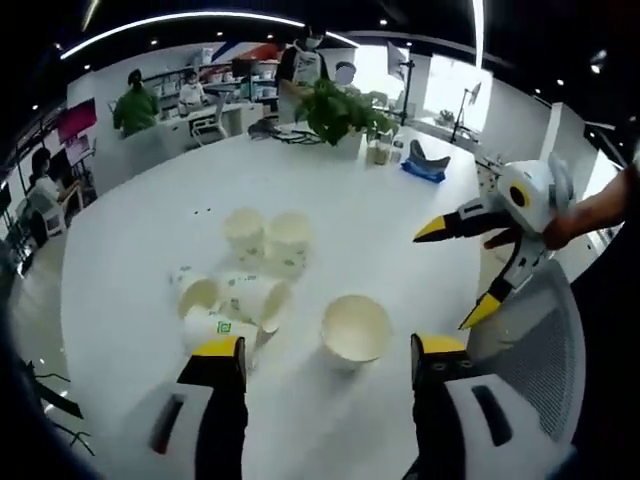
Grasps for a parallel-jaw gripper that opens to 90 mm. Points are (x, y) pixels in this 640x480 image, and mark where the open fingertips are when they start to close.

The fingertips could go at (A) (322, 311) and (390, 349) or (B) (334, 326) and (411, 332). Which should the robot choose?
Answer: A

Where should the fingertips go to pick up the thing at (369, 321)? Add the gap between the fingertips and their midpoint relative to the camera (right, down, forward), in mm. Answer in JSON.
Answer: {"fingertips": [[315, 320], [387, 355]], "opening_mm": 90, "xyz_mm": [28, 108, 212]}

